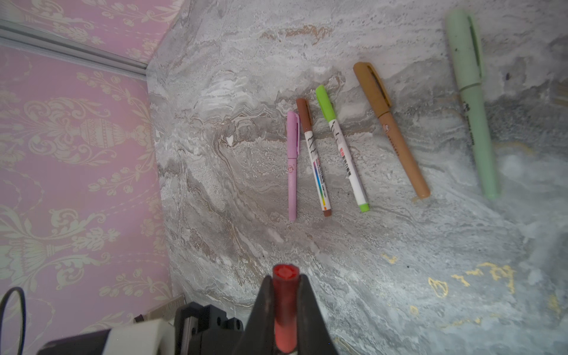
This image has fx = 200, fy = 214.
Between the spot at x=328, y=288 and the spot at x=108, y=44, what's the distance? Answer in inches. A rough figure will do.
31

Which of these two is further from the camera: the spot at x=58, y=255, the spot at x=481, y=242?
spot at x=58, y=255

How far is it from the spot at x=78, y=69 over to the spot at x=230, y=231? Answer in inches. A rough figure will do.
25

